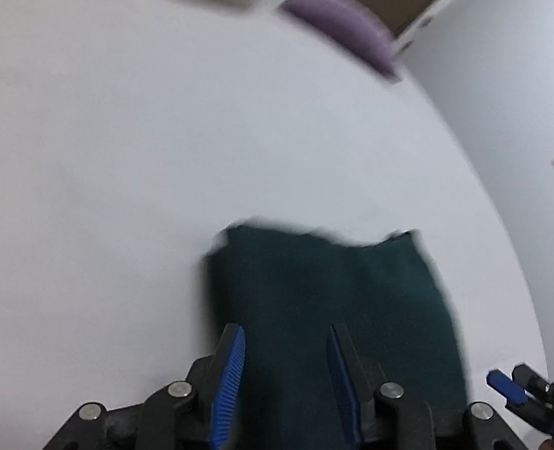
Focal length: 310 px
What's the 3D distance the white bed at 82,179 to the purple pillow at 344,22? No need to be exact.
About 0.85 m
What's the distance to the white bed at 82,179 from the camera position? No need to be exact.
About 0.18 m
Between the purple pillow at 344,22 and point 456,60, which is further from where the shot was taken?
Point 456,60
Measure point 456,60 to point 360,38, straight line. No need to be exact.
About 1.80 m
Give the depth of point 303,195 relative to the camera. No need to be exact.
About 0.30 m
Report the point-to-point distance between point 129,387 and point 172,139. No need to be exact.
About 0.20 m
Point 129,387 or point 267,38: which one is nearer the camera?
Point 129,387
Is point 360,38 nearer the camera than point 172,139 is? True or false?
False
